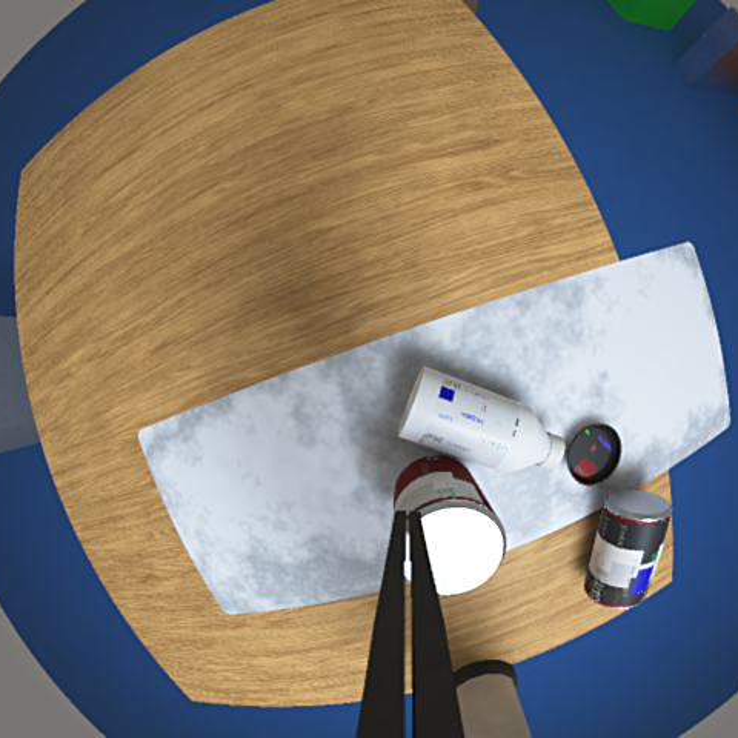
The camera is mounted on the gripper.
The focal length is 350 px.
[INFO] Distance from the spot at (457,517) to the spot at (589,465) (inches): 7.3 inches
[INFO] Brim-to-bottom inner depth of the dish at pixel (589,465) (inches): 0.4 inches
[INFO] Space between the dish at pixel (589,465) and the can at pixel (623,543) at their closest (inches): 0.7 inches
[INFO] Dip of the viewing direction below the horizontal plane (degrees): 85 degrees
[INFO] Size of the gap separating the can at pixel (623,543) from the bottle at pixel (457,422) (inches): 3.2 inches
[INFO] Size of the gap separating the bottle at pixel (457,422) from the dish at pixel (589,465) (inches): 0.9 inches
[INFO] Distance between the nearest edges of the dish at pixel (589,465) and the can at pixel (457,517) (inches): 3.5 inches
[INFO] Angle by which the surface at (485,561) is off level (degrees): 0 degrees
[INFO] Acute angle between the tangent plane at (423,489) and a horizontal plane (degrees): 90 degrees
